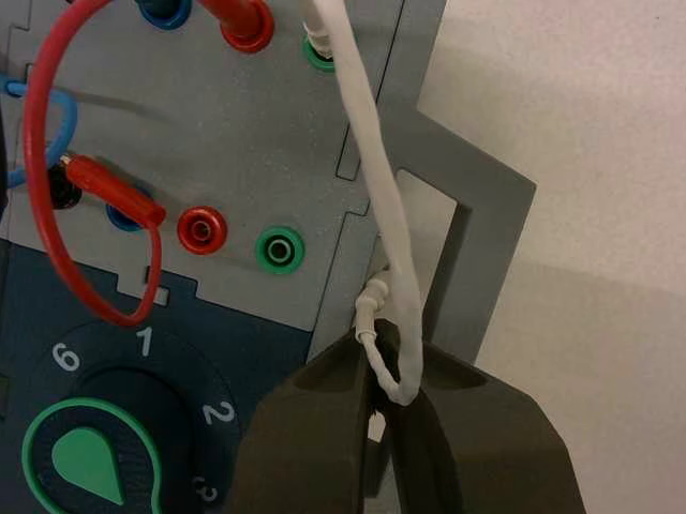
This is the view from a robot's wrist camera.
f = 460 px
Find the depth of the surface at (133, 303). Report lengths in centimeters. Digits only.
13.5
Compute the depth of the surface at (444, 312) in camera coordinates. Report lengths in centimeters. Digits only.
12.3
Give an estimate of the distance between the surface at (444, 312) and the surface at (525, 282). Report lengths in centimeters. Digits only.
7.3
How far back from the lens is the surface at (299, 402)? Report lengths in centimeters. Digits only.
8.3
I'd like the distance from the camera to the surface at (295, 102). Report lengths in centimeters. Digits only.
11.6
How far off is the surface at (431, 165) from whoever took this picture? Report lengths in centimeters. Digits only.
11.5
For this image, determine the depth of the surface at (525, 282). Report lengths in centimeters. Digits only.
18.1
